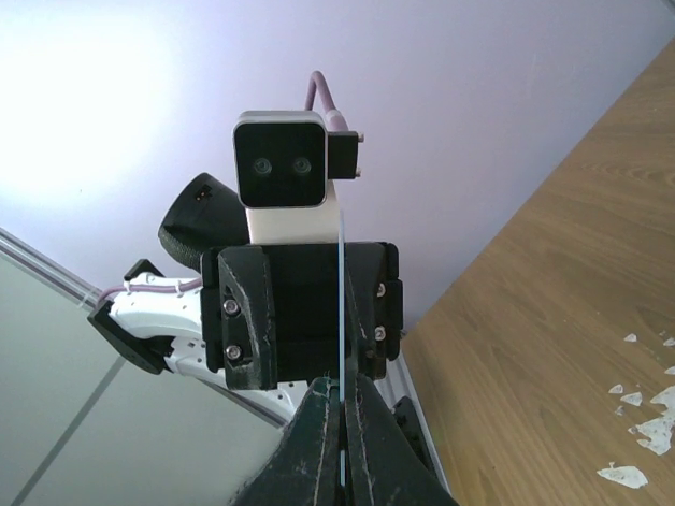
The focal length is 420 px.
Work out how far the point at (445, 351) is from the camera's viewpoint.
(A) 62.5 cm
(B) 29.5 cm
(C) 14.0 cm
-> A
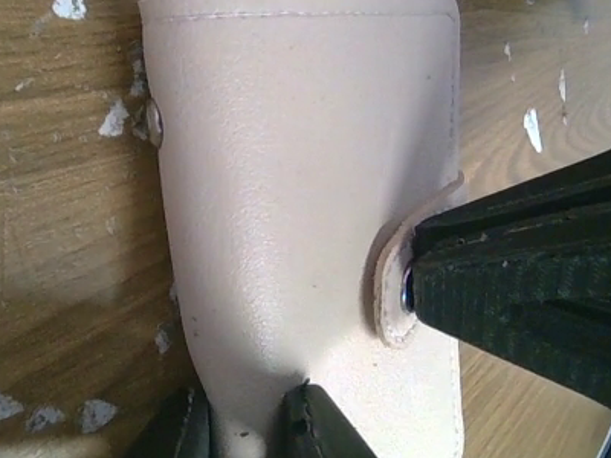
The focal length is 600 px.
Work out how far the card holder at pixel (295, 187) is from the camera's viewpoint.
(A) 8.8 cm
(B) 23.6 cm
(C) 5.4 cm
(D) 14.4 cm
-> A
